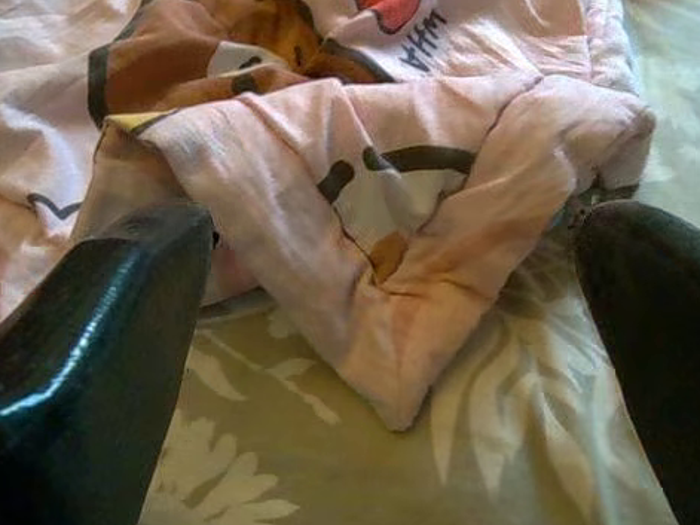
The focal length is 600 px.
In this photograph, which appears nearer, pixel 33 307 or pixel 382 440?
pixel 33 307

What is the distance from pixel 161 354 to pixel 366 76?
0.29 meters

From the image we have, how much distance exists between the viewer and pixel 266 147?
0.771 feet

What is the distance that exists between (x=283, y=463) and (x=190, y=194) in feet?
0.41

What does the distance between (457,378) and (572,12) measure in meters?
0.30

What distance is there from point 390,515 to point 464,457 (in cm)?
4.0

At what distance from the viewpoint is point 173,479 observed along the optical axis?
0.28 meters

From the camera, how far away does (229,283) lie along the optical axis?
0.27 m

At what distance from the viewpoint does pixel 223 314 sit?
286 millimetres

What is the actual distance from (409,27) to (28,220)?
0.807 feet

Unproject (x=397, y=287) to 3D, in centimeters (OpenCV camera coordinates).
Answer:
(2.0, 1.1, 26.2)

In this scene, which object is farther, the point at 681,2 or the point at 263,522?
the point at 681,2

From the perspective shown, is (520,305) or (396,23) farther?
(396,23)

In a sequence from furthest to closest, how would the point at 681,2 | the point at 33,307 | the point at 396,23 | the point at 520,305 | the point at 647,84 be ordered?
the point at 681,2, the point at 647,84, the point at 396,23, the point at 520,305, the point at 33,307

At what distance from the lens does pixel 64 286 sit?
6.7 centimetres

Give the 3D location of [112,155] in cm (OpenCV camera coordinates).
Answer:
(-9.2, -4.1, 22.9)

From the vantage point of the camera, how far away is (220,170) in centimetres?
22.7

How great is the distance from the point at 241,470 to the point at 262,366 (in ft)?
0.15

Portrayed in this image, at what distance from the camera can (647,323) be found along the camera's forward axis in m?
0.08

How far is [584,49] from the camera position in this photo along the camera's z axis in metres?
0.41

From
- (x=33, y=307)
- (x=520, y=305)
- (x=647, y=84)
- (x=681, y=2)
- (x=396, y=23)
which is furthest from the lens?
(x=681, y=2)

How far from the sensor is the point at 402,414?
259 mm

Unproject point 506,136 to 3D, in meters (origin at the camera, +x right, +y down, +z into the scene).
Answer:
(0.066, -0.054, 0.248)
